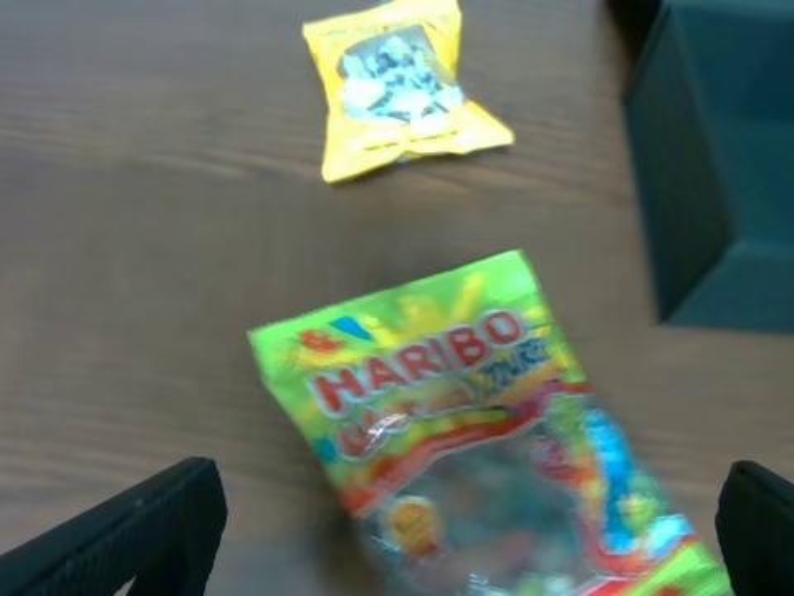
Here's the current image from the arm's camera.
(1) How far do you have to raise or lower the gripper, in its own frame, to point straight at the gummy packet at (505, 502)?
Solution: 0.096 metres down.
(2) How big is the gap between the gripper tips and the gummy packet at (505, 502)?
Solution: 0.130 metres.
